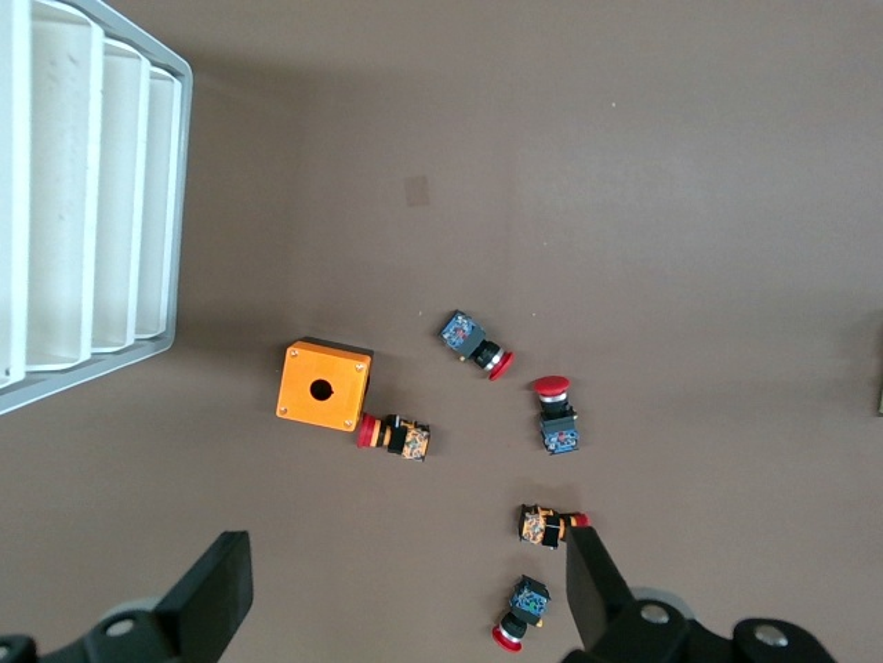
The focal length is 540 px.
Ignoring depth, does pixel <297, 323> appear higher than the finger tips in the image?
yes

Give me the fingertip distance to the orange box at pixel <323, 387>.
15.0 inches

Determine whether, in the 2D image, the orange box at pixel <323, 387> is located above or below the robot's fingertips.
above

